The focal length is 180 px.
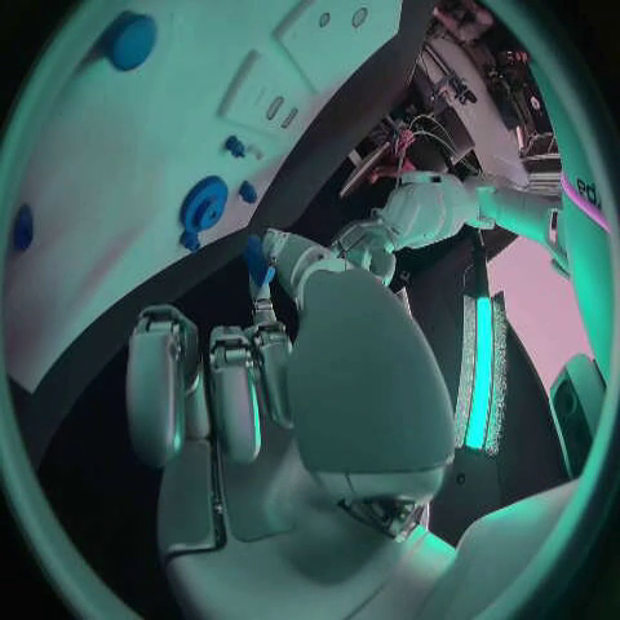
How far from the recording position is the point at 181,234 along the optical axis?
0.168 metres

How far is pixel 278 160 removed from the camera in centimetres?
23.4

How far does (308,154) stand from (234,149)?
223 mm

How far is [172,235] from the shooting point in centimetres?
15.5

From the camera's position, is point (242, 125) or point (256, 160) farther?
point (256, 160)

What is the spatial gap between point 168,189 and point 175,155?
0.028m

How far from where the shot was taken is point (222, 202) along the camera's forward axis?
0.173 meters

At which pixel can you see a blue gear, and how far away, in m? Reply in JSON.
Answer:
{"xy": [202, 203], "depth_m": 0.149}

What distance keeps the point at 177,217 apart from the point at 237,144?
8.6 cm

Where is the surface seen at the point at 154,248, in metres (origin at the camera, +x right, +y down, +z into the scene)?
(-0.161, -0.052, 0.139)

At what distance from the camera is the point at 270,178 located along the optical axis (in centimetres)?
26.5

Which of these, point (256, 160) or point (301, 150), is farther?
point (301, 150)

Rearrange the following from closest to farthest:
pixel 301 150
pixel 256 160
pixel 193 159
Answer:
pixel 193 159 → pixel 256 160 → pixel 301 150

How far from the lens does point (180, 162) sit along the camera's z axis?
0.101 meters

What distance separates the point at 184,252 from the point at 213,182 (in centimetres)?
9.7

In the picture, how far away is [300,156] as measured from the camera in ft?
0.930

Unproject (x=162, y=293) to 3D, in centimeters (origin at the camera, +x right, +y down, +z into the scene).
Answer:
(-23.0, -2.1, 22.3)

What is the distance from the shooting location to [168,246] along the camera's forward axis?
15.9cm
